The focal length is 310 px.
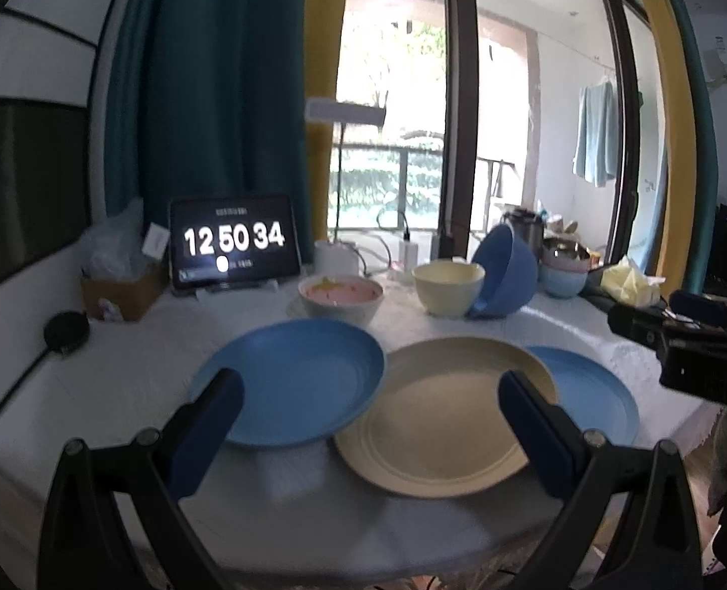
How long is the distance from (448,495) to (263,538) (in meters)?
0.129

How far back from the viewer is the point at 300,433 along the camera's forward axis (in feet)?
0.805

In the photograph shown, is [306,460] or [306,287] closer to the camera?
[306,460]

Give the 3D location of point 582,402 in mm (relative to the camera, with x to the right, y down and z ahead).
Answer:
(247, 124, 267)

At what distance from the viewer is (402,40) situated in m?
1.566

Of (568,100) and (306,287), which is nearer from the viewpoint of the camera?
(306,287)

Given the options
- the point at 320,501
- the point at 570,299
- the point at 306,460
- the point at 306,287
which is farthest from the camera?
the point at 570,299

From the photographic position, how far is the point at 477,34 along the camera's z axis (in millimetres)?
567

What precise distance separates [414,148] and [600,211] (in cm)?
165.4

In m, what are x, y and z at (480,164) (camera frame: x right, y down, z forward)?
(0.952, -1.059, 2.219)

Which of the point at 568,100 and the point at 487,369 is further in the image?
the point at 568,100

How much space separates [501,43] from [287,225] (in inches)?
99.81

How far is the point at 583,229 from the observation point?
2.177 meters

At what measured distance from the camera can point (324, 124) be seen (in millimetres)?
533

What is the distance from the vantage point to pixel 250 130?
1.693 feet

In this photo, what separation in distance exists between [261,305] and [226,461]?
309mm

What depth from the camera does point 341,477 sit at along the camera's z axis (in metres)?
0.212

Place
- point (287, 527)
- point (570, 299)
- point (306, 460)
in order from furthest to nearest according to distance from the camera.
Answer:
1. point (570, 299)
2. point (306, 460)
3. point (287, 527)

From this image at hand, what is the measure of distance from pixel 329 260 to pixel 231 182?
265 mm

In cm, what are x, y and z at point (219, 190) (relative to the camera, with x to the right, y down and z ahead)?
(-29.1, -20.8, 54.7)

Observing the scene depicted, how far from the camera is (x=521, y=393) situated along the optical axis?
90 mm

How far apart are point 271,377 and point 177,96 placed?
21.96 inches

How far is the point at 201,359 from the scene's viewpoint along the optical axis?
33.6 centimetres
